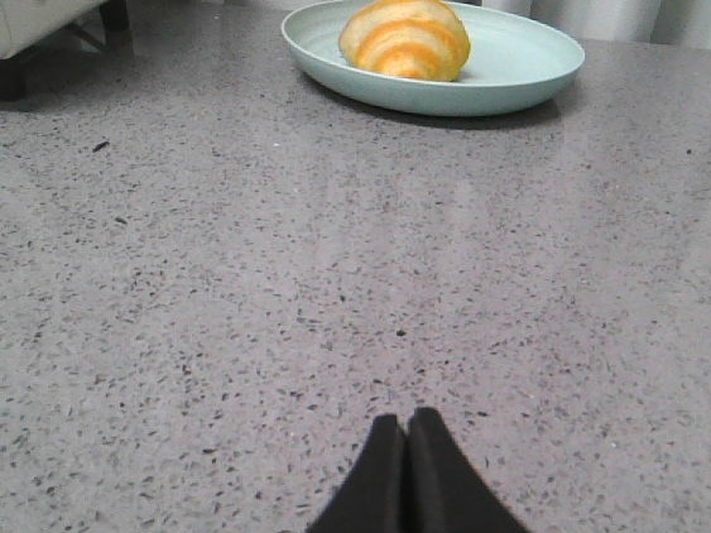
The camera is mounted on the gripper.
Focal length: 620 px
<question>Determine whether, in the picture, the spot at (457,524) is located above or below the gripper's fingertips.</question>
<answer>Below.</answer>
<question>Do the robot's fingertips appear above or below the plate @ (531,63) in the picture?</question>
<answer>Below.</answer>
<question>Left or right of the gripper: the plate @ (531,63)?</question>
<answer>Right.</answer>
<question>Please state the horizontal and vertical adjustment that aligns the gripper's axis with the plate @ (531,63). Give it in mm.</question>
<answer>93 millimeters right / 66 millimeters up.</answer>
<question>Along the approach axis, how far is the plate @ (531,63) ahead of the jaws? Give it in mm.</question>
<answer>380 millimeters.</answer>
